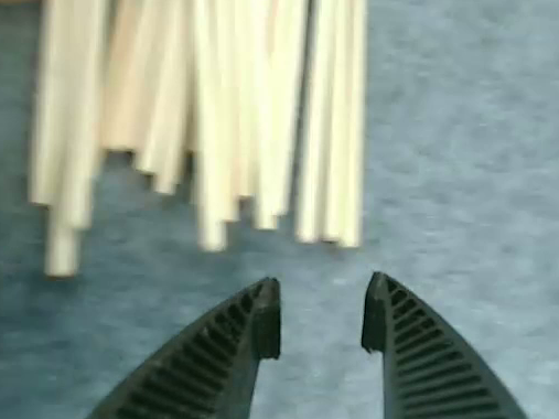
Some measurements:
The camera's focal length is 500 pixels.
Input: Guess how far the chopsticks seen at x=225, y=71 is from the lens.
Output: 14.6 cm
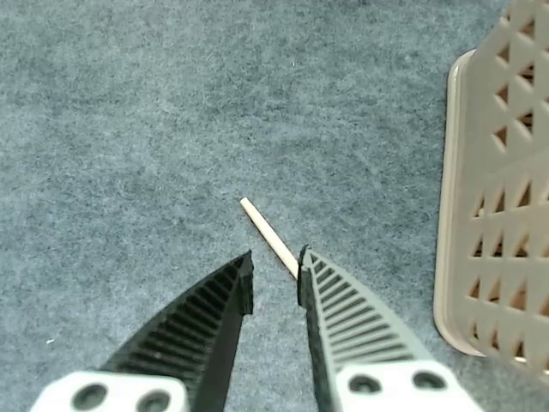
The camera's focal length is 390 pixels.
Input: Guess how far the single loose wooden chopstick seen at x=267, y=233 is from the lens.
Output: 18.4 cm
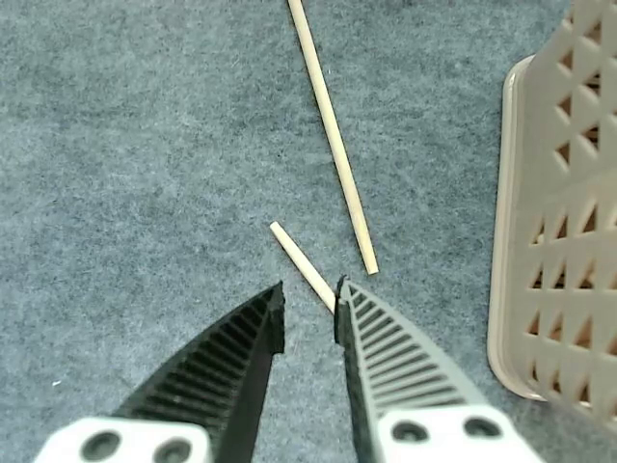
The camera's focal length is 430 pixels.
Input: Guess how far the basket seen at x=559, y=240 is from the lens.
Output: 13.2 cm
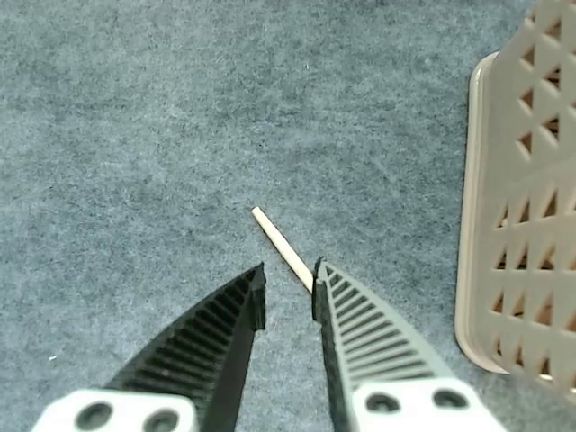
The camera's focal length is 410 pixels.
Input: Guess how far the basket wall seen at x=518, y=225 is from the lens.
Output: 13.5 cm
